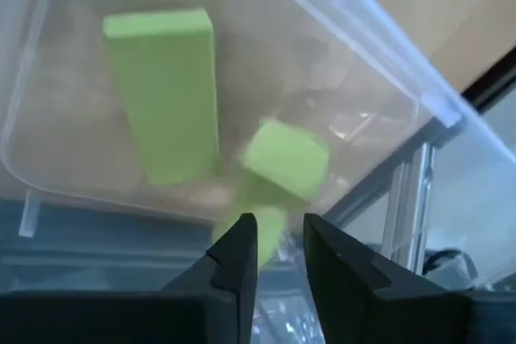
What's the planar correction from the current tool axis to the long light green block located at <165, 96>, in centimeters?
Move the gripper 3.6 cm left and 4.5 cm up.

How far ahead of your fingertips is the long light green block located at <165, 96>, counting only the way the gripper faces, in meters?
Estimated 0.006 m.

